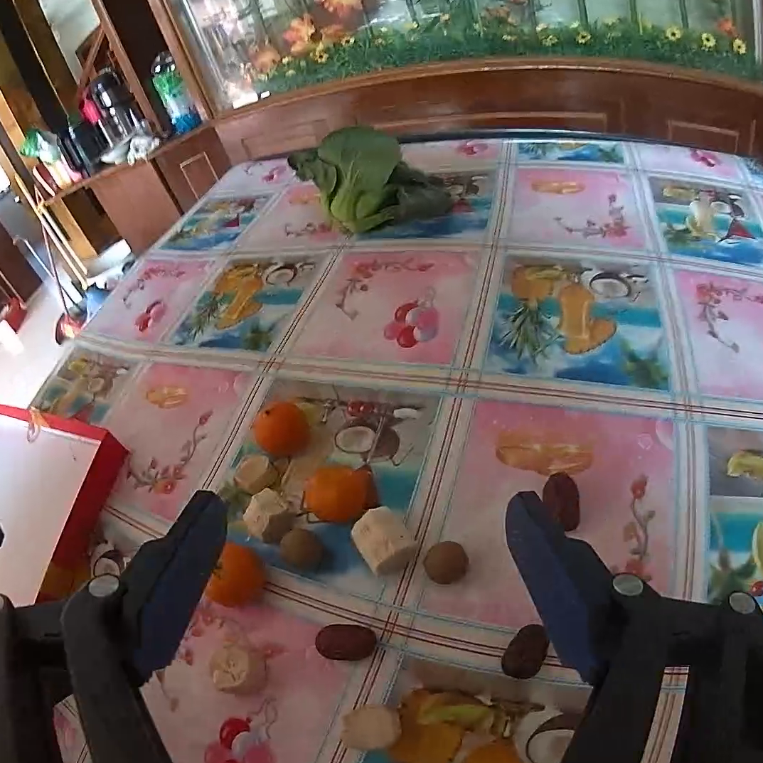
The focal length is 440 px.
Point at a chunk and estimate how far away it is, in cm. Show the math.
Location: (382, 540)
Endpoints: (361, 556), (406, 527)
Size in pixels = sqrt((406 - 361)**2 + (556 - 527)**2) = 54 px
True size ~ 2.5 cm
Distance from the camera = focal length * true size / size in pixels = 440 * 2.5 / 54 = 20.4 cm
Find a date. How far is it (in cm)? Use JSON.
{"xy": [345, 641], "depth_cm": 17.5}
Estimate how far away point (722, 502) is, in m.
0.17
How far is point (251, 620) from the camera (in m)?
0.20
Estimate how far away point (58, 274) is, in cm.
184.8
